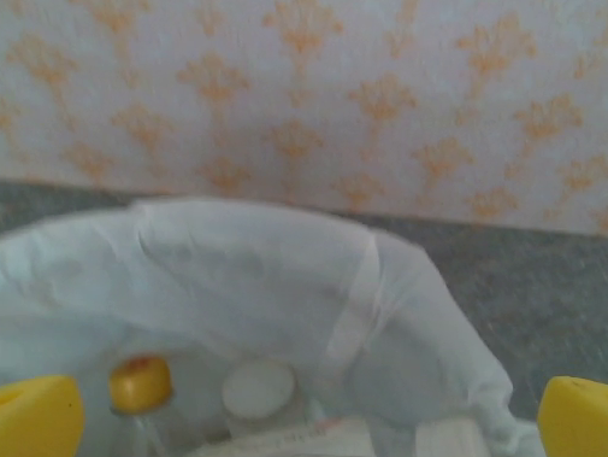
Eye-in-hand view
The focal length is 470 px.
Point to the white liner, then give the depth in inches. Format: JSON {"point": [282, 274], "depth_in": 7}
Does the photo show a white-capped bottle? Format: JSON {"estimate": true}
For my depth test, please say which of the yellow-capped bottle and pixel (245,312) is the farther object. Format: JSON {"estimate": "yellow-capped bottle"}
